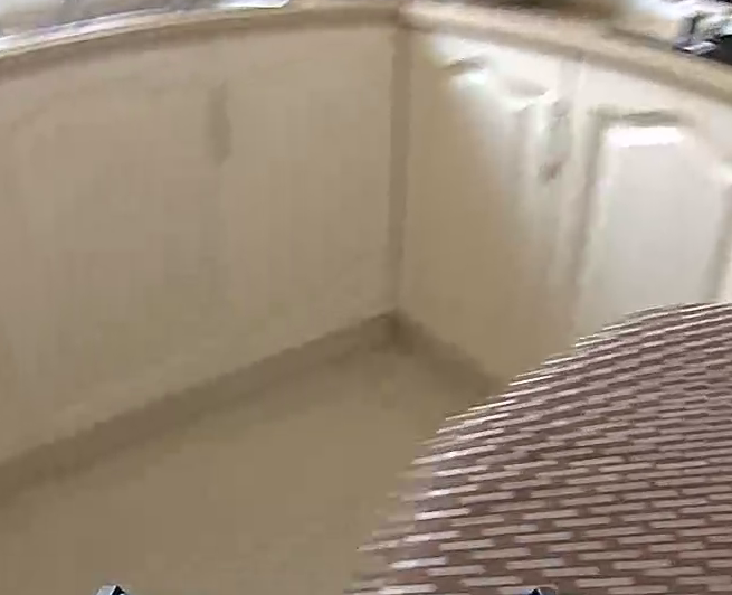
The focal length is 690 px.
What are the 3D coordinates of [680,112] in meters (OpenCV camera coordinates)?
(0.455, -0.285, 0.915)

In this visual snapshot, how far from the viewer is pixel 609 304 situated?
1123 mm

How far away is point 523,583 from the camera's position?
0.198 meters

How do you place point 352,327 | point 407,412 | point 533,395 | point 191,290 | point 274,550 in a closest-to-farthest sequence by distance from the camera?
point 533,395 → point 274,550 → point 191,290 → point 407,412 → point 352,327

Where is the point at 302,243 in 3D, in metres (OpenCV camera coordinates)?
(-0.125, -0.109, 1.375)

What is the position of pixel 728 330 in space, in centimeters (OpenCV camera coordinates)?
(20.3, 1.1, 35.1)

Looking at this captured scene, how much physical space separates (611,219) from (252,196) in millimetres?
632

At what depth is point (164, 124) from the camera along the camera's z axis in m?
1.090

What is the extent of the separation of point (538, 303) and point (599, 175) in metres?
0.290

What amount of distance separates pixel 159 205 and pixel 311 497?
0.578 metres

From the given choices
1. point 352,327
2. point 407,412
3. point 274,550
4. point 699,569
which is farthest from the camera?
point 352,327

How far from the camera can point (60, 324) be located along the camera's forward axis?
43.34 inches

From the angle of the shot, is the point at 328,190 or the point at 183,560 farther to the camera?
the point at 328,190

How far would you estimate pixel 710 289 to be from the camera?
954 mm

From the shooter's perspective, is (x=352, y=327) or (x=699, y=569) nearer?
(x=699, y=569)

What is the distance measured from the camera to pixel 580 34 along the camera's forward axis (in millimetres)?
1011

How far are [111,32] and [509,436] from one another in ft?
3.140

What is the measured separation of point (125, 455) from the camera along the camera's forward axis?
1.262 meters

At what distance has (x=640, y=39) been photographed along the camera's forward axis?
1038mm

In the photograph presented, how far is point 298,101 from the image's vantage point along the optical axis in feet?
4.071

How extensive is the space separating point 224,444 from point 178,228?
430 millimetres

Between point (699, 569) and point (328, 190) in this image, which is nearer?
point (699, 569)

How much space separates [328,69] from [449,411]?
72.8 cm
